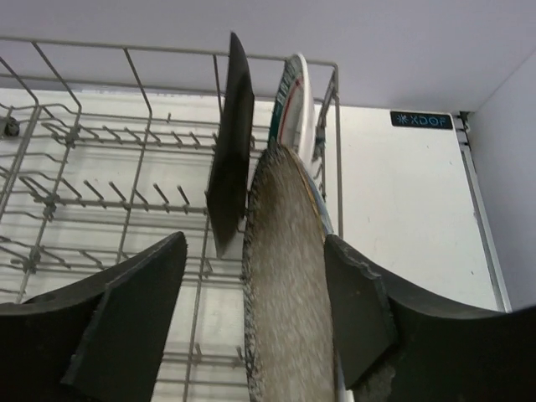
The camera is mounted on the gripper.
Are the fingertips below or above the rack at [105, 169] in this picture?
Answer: Below
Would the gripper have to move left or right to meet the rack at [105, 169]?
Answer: Left
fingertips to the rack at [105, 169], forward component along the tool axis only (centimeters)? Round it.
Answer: 28 cm
